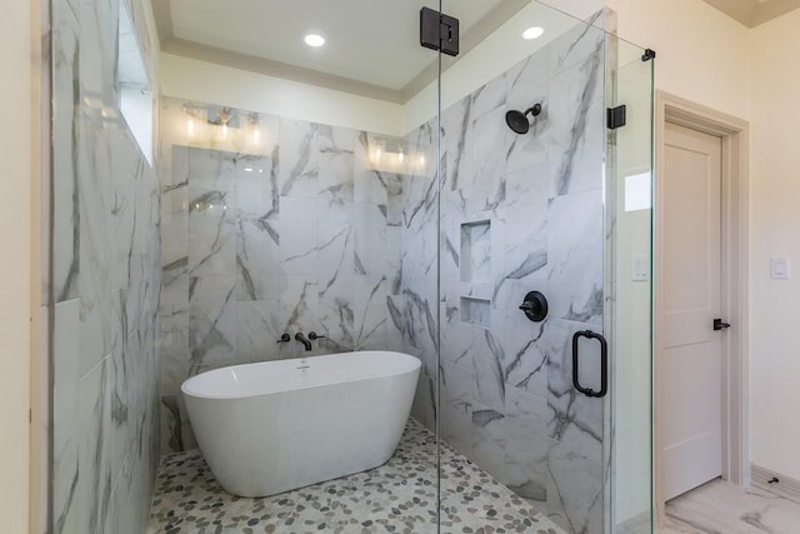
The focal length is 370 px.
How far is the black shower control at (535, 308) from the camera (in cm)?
187.0
